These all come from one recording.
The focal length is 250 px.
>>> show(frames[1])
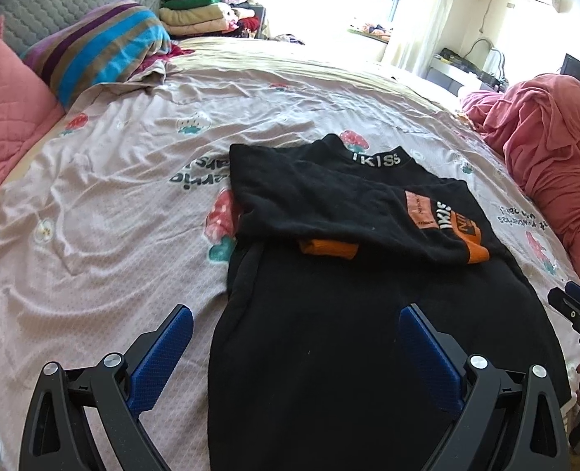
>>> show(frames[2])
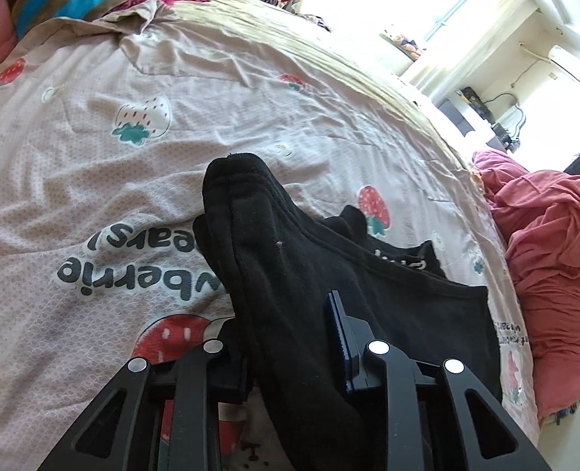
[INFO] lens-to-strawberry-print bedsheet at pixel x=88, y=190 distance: 6 inches
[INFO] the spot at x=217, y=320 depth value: 6 inches
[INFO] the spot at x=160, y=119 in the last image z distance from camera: 8 inches
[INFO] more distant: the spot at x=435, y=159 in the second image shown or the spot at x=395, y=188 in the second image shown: The spot at x=435, y=159 in the second image shown
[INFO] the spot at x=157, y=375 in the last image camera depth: 3 inches
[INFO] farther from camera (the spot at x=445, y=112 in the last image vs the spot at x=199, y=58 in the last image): The spot at x=445, y=112 in the last image
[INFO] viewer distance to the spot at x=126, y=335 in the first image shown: 6 inches
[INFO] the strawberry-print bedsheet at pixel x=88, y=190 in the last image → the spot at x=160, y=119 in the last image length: 4 inches
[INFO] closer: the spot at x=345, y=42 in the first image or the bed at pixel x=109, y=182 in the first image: The bed at pixel x=109, y=182 in the first image
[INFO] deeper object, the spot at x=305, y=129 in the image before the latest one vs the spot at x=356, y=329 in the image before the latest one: The spot at x=305, y=129 in the image before the latest one
